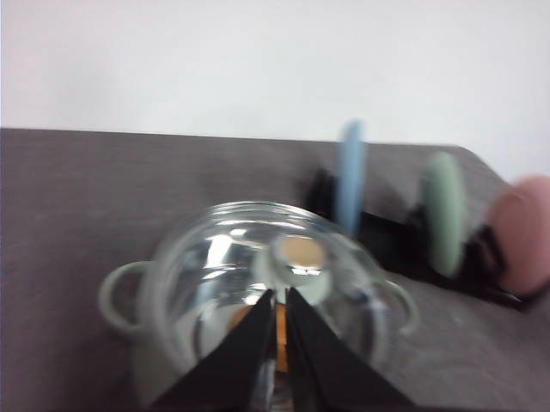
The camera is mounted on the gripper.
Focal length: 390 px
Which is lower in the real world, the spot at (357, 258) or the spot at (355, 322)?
It's the spot at (355, 322).
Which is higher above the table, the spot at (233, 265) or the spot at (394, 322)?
It's the spot at (394, 322).
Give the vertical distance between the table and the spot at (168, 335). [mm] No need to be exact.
It's 136 mm up.
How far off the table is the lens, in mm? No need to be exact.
The camera is at 431 mm.
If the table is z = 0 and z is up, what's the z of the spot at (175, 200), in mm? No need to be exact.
It's 0 mm up.
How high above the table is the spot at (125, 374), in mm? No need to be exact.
It's 0 mm up.
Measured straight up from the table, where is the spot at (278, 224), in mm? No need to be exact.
Its height is 134 mm.
